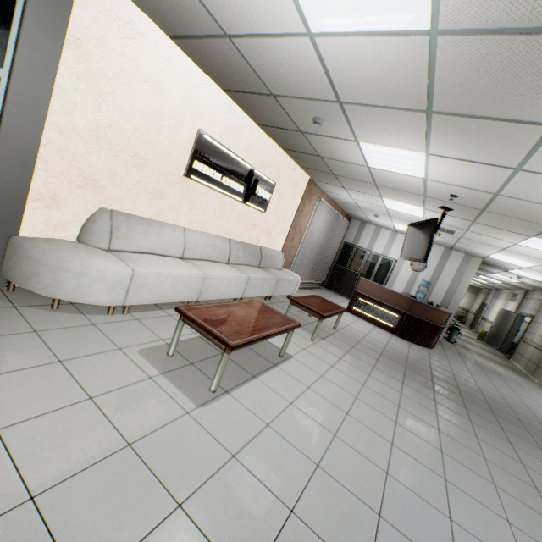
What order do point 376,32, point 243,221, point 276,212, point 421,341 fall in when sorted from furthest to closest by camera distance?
point 421,341
point 276,212
point 243,221
point 376,32

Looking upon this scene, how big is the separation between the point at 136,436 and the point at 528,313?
638 inches

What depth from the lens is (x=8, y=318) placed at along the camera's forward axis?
2457 millimetres

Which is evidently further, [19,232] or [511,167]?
[511,167]

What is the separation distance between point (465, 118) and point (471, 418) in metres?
4.25

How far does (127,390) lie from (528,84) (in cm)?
387

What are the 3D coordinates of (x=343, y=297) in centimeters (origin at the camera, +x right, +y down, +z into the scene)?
(304, 112, 1139)

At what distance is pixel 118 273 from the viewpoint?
301cm

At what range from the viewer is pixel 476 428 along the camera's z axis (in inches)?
154

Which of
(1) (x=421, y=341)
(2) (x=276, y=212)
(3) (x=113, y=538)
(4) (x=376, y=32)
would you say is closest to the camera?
(3) (x=113, y=538)

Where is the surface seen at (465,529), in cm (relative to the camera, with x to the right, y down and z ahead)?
(150, 200, 209)

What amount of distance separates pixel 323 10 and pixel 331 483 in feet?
11.8

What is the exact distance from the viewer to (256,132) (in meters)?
5.16

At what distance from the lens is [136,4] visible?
2877 mm

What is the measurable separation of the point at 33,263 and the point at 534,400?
1038cm

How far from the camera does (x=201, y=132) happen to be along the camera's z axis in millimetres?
4121

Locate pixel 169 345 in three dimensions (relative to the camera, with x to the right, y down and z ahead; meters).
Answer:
(-1.05, 0.77, 2.82)

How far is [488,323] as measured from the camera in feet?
56.6

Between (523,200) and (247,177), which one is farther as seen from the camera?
(247,177)

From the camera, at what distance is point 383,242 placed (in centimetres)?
1135

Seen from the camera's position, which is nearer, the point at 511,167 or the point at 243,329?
the point at 243,329

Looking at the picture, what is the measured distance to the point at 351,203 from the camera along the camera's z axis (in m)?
8.91

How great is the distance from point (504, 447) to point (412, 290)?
25.1 ft
